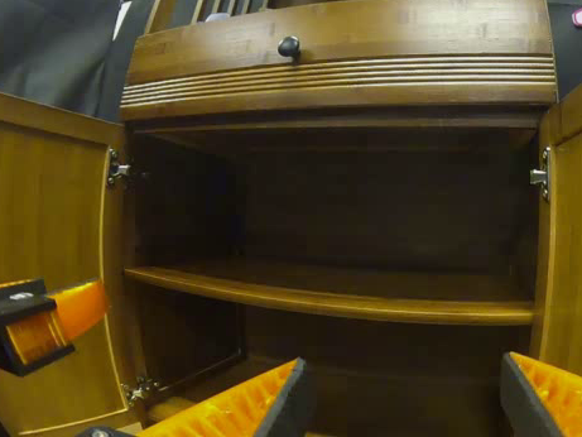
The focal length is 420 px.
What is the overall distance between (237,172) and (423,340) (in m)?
0.567

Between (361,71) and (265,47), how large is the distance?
0.138 metres

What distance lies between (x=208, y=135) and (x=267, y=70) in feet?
0.506

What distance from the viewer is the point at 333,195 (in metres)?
0.826

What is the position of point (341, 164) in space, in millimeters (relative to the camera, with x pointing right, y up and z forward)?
(103, 125, 820)

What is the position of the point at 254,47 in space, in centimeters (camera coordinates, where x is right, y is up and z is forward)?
(-5.6, 24.1, 47.0)

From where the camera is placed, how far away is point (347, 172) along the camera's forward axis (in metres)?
0.815

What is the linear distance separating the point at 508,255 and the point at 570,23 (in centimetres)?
69.5

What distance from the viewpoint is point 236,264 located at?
71.5 centimetres

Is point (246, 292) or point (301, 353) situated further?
point (301, 353)

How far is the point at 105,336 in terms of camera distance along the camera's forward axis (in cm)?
55.7

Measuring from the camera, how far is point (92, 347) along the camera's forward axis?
0.534 m

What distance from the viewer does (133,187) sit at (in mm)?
607

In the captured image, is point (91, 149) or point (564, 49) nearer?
point (91, 149)

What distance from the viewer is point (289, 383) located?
0.460 feet

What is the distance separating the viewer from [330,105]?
421 millimetres
